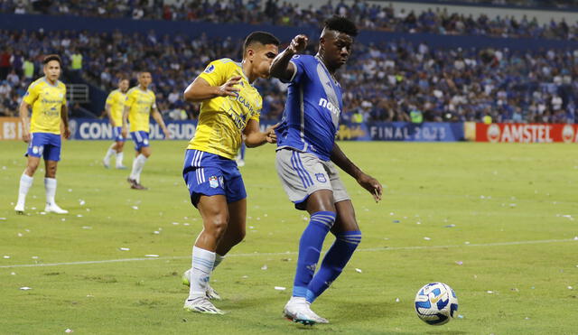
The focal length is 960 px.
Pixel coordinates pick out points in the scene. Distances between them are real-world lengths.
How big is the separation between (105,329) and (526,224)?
31.7 ft

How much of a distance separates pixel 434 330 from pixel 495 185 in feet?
54.2

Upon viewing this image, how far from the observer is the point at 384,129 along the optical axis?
50281 mm

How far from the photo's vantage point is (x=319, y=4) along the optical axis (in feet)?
200

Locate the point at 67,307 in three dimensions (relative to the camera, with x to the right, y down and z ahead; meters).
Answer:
(-1.75, 1.11, 7.63)

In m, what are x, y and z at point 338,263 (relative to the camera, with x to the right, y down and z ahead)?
(0.38, 0.74, 7.50)

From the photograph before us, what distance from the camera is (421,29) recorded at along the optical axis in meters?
62.4

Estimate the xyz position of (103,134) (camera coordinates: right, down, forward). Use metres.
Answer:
(-8.30, -1.49, 43.16)

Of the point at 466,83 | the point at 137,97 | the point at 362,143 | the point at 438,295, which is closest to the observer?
the point at 438,295

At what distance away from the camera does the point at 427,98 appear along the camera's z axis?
55.8 m

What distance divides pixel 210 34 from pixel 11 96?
13684mm

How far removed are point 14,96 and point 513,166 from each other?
2384 cm

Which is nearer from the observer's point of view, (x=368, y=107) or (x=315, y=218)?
(x=315, y=218)

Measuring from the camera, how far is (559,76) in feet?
204

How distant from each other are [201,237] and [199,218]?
7.95m

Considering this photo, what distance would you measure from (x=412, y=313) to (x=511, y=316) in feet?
2.53

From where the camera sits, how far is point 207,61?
51438mm

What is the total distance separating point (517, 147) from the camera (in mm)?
44781

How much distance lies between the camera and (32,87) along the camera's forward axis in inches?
609

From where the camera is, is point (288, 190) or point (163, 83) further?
point (163, 83)

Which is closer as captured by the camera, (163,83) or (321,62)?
(321,62)

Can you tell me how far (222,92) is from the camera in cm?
745

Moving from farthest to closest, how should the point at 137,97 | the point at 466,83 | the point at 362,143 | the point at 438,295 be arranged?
the point at 466,83 → the point at 362,143 → the point at 137,97 → the point at 438,295
